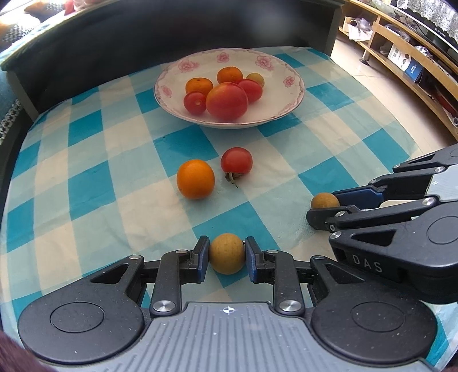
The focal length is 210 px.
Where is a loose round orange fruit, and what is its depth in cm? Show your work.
Pixel: (195, 179)
Edge pixels: (195, 159), (195, 199)
Apparent span = 199 - 159 = 40 px
Physical span ≈ 3.3 cm
Distance = focal length · physical span / apparent span = 210 · 3.3 / 40 = 17.3 cm
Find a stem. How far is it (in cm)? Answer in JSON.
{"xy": [230, 177], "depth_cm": 18.8}
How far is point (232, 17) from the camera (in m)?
0.265
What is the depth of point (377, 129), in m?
0.230
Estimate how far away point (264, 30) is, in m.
0.300
